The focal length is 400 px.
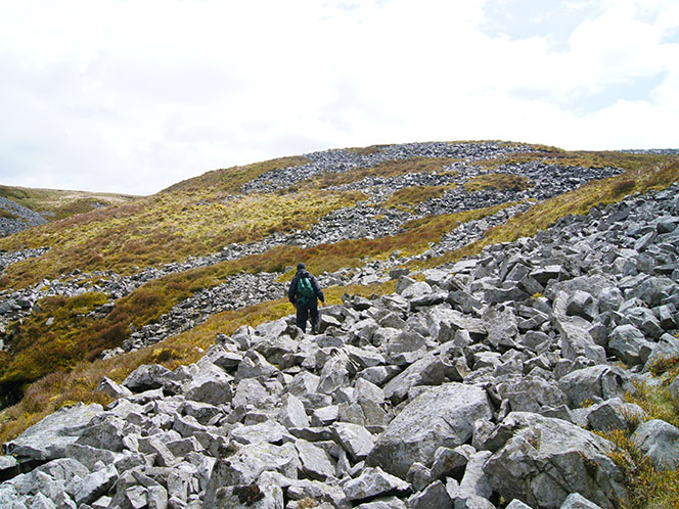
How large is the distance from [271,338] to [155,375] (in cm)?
398

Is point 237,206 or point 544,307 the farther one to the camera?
point 237,206

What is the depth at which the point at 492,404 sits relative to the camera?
6.96m

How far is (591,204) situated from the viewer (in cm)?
2338

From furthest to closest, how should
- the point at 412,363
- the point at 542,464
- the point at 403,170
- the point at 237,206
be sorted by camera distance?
1. the point at 403,170
2. the point at 237,206
3. the point at 412,363
4. the point at 542,464

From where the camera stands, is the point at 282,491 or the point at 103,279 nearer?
the point at 282,491

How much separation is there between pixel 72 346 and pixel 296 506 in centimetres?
2287

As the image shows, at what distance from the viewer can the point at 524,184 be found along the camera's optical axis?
54.1 m

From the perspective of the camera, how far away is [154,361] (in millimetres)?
13332

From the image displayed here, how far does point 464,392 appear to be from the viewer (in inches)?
276

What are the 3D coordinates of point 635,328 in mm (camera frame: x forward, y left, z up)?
(8482, -6115, -1534)

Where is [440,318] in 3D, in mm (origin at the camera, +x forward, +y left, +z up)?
(11946, -2975, -1896)

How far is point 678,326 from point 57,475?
12193mm

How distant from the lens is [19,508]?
5.29 meters

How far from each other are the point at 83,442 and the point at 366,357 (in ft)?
21.4

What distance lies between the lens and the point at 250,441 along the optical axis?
6873 millimetres

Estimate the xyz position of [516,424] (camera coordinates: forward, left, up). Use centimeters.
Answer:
(560, -244, -235)

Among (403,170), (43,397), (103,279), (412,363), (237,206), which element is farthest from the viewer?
(403,170)

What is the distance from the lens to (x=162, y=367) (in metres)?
11.3

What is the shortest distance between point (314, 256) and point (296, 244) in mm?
6371

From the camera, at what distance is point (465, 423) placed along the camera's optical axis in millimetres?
6505

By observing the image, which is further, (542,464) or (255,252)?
(255,252)

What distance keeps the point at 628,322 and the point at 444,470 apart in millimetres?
6078
